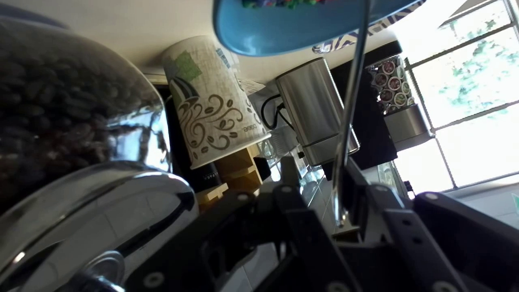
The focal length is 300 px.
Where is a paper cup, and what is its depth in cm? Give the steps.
Pixel: (220, 122)
Opposite edges: (183, 40), (231, 153)
Size in pixels = sqrt((231 - 183)^2 + (153 - 40)^2) = 123 px
True size: about 11.3 cm
Distance = focal length * true size / size in pixels = 300 * 11.3 / 123 = 27.6 cm
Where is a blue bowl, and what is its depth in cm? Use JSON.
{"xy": [264, 31], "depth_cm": 16.9}
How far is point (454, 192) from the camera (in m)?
3.714
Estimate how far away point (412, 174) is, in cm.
394.1
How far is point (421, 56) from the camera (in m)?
3.706
